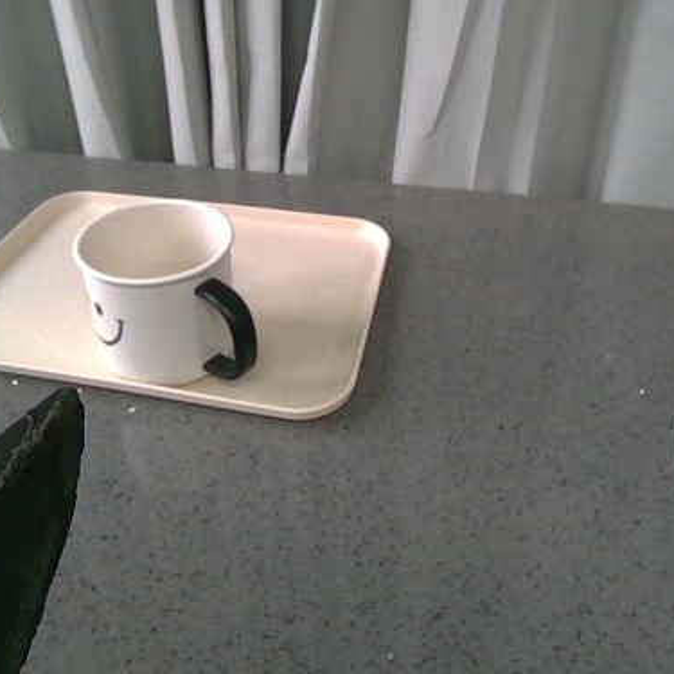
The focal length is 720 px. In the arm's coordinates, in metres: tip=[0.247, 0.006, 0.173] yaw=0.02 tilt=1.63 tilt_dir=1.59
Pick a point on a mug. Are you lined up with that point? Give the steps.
Mug: at (168, 313)
Where the gripper would land if it went straight down: below the image
Error right in the image: about -0.099 m
Error up in the image: about 0.264 m
Image right, in the arm's axes = (cos(yaw), sin(yaw)) = (cos(0.02), sin(0.02)) = (1.000, 0.020)
Image up, in the arm's axes = (-sin(yaw), cos(yaw)) = (-0.020, 1.000)
Move = error right * image right + error up * image up = -0.099 * (1.000, 0.020) + 0.264 * (-0.020, 1.000) = (-0.104, 0.262) m
New position = tip + move = (0.247, 0.006) + (-0.104, 0.262) = (0.143, 0.268) m
Length of the move = sqrt((-0.104)^2 + 0.262^2) = 0.282 m
Lined up (within 0.02 m)? 0.282 >= 0.02, so no
